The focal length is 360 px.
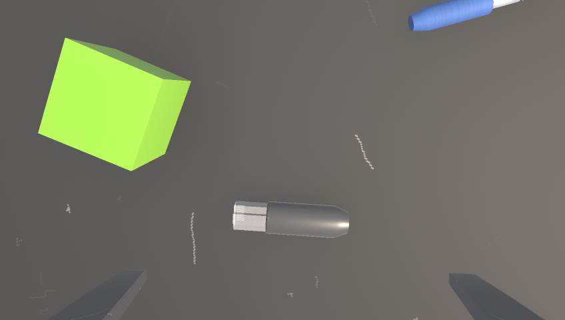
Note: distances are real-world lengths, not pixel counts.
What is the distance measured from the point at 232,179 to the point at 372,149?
67mm

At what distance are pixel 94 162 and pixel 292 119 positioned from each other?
0.315 feet

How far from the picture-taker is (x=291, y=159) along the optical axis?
6.63 inches

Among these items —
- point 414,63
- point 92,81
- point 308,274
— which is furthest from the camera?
point 308,274

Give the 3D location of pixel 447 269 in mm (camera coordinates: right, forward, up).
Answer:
(81, 177, -54)

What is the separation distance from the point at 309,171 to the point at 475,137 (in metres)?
0.077

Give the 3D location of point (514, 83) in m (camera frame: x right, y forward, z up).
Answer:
(0.103, 0.159, 0.034)

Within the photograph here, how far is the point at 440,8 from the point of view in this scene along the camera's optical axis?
145mm

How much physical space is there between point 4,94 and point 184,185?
0.092 meters

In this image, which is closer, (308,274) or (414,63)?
(414,63)

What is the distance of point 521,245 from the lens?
0.174 m

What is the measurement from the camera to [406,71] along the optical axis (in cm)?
15.9

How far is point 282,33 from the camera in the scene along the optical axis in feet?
0.517

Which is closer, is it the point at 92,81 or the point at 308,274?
the point at 92,81

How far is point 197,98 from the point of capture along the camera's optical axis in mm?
164

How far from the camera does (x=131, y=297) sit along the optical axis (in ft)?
0.393

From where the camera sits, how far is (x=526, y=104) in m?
0.161
